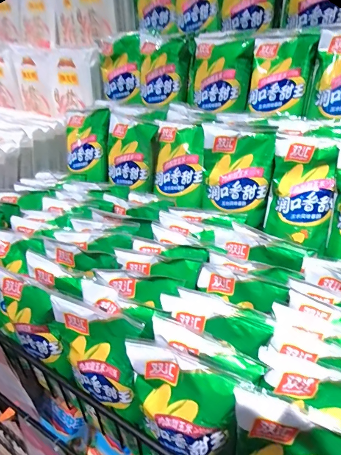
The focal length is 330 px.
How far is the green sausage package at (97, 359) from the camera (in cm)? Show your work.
Edge pixels: (52, 294), (140, 425)
Physical size ≈ 15.8 cm
Size in the image = sqrt((140 - 52)^2 + (425 - 294)^2) = 158 px
Depth = focal length * physical size / size in the image = 330 * 15.8 / 158 = 33.0 cm
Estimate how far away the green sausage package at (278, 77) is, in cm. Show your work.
Edge pixels: (283, 30), (283, 115)
Physical size ≈ 12.7 cm
Size in the image = 115 - 30 = 85 px
Depth = focal length * physical size / size in the image = 330 * 12.7 / 85 = 49.3 cm
